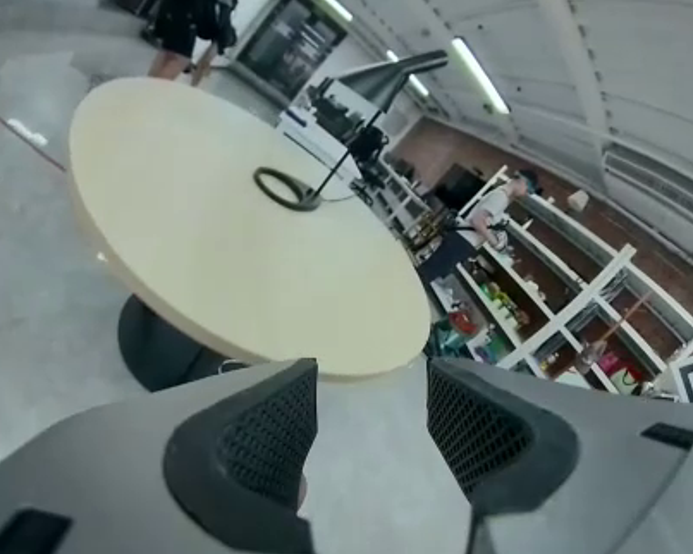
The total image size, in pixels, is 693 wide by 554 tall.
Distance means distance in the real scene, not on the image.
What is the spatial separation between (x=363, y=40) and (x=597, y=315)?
5.939m

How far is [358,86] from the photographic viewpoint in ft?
1.375

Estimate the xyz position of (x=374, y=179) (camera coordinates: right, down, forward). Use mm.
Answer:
(502, -1804, 4553)

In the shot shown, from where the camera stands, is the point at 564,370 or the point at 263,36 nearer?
the point at 564,370

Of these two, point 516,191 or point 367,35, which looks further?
point 367,35

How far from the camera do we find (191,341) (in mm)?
914

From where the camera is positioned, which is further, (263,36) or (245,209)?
(263,36)

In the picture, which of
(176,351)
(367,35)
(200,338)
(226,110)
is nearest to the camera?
(200,338)

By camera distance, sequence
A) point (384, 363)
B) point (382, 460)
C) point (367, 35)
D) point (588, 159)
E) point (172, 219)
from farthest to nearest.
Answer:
point (367, 35), point (588, 159), point (382, 460), point (384, 363), point (172, 219)

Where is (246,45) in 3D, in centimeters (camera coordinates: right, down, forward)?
(-222.3, -472.5, 397.4)

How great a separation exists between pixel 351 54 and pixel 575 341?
5.912 meters

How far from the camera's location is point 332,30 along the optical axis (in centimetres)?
379.3

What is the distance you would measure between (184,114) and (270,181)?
260 mm

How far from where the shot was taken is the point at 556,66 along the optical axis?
154.3 cm

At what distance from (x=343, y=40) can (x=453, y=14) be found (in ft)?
9.479

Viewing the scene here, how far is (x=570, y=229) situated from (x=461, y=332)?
5.741ft

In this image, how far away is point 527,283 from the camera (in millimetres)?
2372

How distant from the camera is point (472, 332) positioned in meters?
2.131

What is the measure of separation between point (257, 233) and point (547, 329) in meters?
2.562

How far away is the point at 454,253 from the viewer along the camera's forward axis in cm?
183.9

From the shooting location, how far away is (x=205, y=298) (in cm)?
25.3

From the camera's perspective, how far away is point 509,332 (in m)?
2.381

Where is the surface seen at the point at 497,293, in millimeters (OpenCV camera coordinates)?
(1740, 232, 2736)
